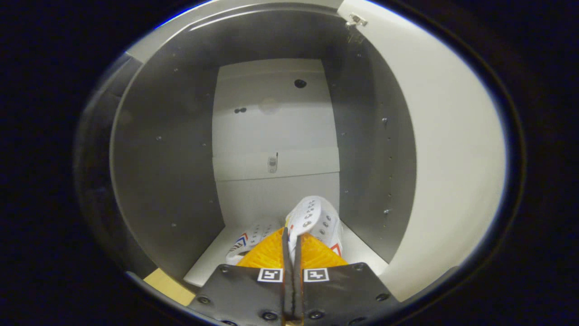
Question: How far from the camera would you say the shoe cabinet at (276, 136) is, in millimeters?
Answer: 369 mm

Question: What's the distance to point (249, 125) from the camera position, in millimeters?
Answer: 363 mm

Question: How far is point (409, 106) from where the picture was taken, in millimeters?
Answer: 119 mm

Question: please estimate depth for point (250, 118)
Measure in millimeters.
Answer: 363 mm

Question: Compute the depth of point (174, 173) in camera coordinates. Measure in millimeters.
Answer: 199 mm

Question: Straight-line distance, the shoe cabinet at (276, 136) to point (409, 106), in millimeters?
Answer: 309 mm

Question: What depth would a depth sensor at the camera report for point (184, 112), in millimeters?
Answer: 222 mm

Question: If I'm looking through this camera, how far away is point (277, 116), in millimeters?
Answer: 369 mm

